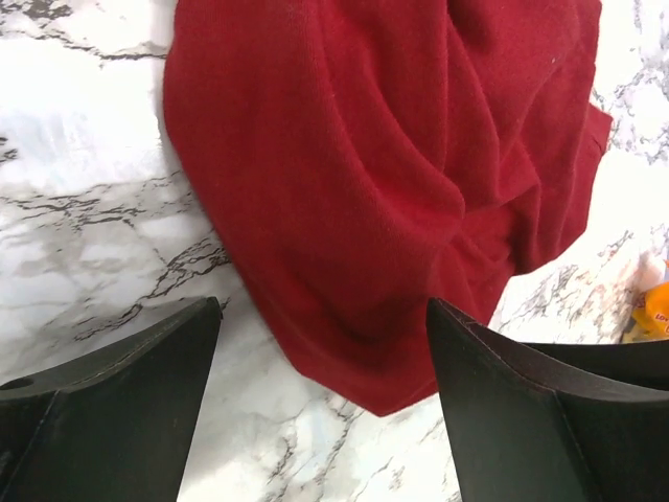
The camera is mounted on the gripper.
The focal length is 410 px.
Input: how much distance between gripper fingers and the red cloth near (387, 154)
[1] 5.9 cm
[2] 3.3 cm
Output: 1
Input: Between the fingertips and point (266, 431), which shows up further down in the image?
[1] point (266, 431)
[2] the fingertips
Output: 1
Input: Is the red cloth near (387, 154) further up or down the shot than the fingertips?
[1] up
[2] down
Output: 1
